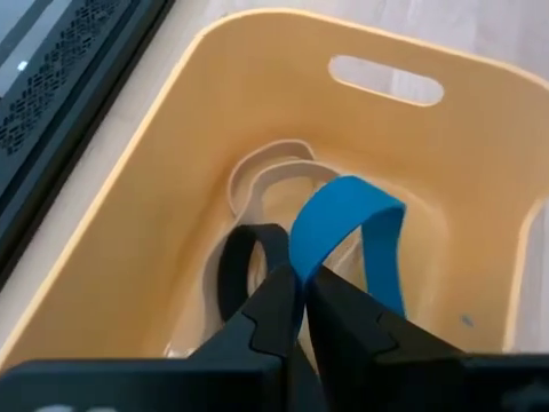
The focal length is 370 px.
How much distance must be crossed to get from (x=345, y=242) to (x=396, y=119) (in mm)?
59

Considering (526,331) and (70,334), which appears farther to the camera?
(526,331)

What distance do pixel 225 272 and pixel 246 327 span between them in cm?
9.9

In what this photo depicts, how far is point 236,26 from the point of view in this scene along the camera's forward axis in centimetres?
14.6

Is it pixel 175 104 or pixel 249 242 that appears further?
pixel 249 242

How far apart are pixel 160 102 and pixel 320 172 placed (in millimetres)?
88

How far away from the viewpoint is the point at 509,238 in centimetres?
14.3

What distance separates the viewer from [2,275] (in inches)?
6.91

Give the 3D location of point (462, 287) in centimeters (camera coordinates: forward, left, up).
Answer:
(16.3, -8.2, -3.6)

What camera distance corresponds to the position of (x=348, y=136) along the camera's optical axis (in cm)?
18.6

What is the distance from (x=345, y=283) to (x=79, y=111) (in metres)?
0.179

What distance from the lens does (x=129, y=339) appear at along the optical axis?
0.490 ft

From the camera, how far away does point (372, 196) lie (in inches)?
3.93

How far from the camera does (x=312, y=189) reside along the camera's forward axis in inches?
7.59

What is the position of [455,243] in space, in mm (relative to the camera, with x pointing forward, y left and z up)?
(181, -88, -18)

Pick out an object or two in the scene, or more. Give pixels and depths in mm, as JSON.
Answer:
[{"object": "bin", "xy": [488, 126], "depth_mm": 149}]

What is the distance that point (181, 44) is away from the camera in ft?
0.797

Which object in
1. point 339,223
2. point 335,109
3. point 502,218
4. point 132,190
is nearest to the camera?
point 339,223
